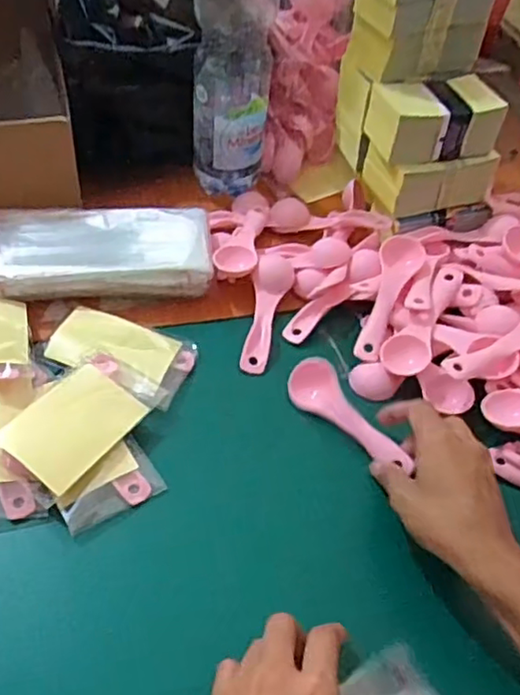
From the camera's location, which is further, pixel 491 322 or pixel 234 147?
pixel 234 147

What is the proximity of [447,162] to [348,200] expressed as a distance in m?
0.09

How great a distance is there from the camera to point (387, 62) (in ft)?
1.84

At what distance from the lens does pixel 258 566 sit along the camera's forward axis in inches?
15.75

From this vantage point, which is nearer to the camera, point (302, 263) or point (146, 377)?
point (146, 377)

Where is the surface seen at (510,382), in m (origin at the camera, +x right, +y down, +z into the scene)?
(0.184, 0.028, 0.483)

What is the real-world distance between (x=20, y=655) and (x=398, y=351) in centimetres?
34.0

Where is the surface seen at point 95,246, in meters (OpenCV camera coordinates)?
(-0.136, -0.082, 0.518)

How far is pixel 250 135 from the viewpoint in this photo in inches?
22.99

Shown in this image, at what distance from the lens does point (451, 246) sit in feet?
1.88

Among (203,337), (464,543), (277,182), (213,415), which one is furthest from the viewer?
(277,182)

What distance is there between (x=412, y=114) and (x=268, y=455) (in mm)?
296

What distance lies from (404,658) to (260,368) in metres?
0.23

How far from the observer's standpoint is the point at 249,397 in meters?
0.48

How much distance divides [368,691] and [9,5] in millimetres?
709

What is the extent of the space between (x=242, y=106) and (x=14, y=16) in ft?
0.97

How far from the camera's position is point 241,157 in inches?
23.38

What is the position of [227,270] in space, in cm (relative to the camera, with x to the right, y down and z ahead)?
(-2.8, -6.3, 53.4)

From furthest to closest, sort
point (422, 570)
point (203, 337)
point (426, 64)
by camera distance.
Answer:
point (426, 64) → point (203, 337) → point (422, 570)

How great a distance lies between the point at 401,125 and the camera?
54.2cm

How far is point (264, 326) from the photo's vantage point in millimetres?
510

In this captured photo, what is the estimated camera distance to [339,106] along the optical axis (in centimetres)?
63.5

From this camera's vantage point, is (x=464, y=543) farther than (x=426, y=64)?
No
